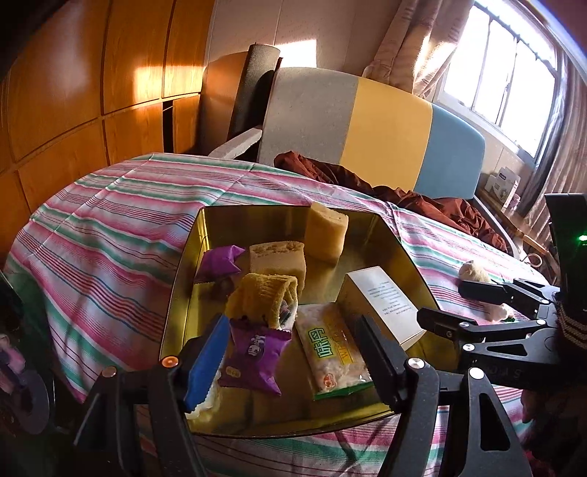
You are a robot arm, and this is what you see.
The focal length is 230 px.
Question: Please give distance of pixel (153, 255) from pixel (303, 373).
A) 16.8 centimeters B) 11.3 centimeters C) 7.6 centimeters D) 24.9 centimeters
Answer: D)

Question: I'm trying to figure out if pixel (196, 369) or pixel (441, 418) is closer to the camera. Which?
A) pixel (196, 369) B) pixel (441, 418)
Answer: A)

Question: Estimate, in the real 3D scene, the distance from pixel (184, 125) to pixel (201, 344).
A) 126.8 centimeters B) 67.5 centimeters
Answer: A)

